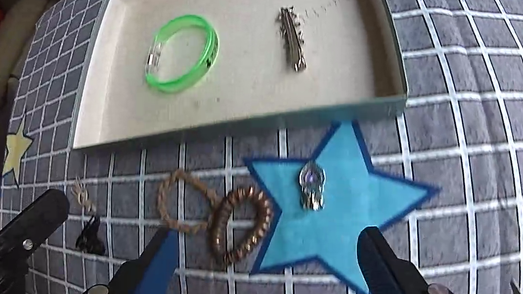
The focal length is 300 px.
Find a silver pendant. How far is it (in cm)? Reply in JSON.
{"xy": [310, 176], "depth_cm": 20.4}
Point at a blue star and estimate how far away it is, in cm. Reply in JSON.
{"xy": [361, 195], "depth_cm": 19.4}
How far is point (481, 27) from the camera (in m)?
0.186
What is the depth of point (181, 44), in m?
0.268
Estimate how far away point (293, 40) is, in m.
0.223
